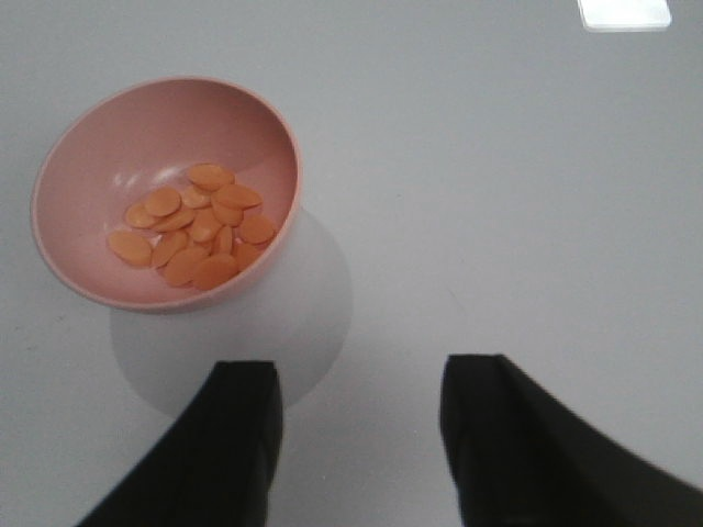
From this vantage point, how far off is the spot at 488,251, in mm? 313 mm
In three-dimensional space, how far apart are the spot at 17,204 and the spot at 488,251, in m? 0.289 m
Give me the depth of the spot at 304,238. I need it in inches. 12.6 in
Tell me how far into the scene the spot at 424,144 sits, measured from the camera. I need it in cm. 34.5 cm
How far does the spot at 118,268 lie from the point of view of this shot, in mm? 297 mm
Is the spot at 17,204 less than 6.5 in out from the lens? No
